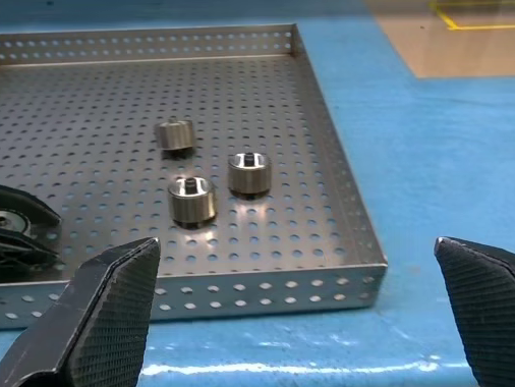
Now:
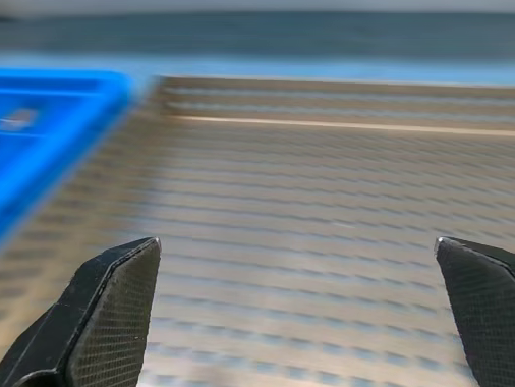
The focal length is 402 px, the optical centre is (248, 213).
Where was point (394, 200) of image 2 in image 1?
[145, 94]
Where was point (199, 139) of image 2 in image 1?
[21, 76]
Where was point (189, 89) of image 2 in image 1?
[10, 43]
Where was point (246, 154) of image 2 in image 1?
[55, 82]
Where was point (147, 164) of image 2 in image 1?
out of view
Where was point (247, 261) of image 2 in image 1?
[47, 130]
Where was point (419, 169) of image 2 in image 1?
[167, 79]
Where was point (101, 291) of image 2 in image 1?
on the gripper
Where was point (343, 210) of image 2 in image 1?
[113, 102]
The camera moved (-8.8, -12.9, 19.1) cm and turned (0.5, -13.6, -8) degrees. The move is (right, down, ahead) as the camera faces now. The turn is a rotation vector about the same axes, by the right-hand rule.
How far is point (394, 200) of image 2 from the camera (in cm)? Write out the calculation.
In image 1: (145, 94)
Lens distortion: small
Corrected for the turn = (145, 94) rotated by (-0.5, 13.6, 8) degrees = (259, 95)
Parallax in x = 259 − 394 = -135 px
Pixels from centre = 259 − 248 = 11 px
Depth = (focal length × move right − pixels from centre × move ahead) ÷ parallax = (402 × (-8.8) − 11 × 19.1) ÷ (-135) = (-3537.6 − 210.1) ÷ (-135) = -3747.7 ÷ (-135) = 27.8 cm
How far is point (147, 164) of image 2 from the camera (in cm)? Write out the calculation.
In image 1: out of view, so can't triangulate
Depth ≈ 32.7 cm
